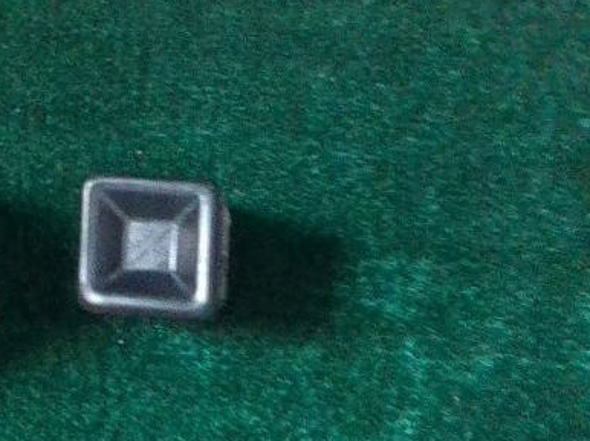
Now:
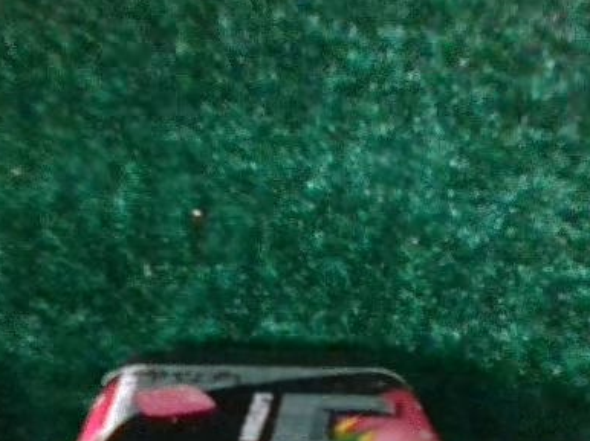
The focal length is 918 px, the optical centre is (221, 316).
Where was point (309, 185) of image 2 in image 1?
[182, 142]
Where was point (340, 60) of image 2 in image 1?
[192, 97]
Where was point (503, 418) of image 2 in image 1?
[259, 233]
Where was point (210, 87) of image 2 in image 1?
[145, 106]
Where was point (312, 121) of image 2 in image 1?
[183, 119]
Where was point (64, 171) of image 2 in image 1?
[89, 138]
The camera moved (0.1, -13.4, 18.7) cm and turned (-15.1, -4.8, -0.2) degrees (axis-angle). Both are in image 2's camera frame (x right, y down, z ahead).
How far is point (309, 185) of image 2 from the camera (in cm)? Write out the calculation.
Match in image 1: (182, 142)
Lens distortion: small
Corrected for the turn = (182, 142) rotated by (15.1, 4.8, 0.2) degrees = (260, -129)
Disparity in y = -129 - 185 = -314 px
Pixels from centre = -129 - 316 = -445 px
Depth = (focal length * move down - pixels from centre * move ahead) / disparity = (918 * (-13.4) - (-445) * 18.7) / (-314) = (-12301.2 - (-8321.5)) / (-314) = -3979.7 / (-314) = 12.7 cm
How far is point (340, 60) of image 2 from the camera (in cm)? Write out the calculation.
Match in image 1: (192, 97)
Lens distortion: small
Corrected for the turn = (192, 97) rotated by (15.1, 4.8, 0.2) degrees = (272, -183)
Disparity in y = -183 - 60 = -243 px
Pixels from centre = -183 - 316 = -499 px
Depth = (focal length * move down - pixels from centre * move ahead) / disparity = (918 * (-13.4) - (-499) * 18.7) / (-243) = (-12301.2 - (-9331.3)) / (-243) = -2969.9 / (-243) = 12.2 cm
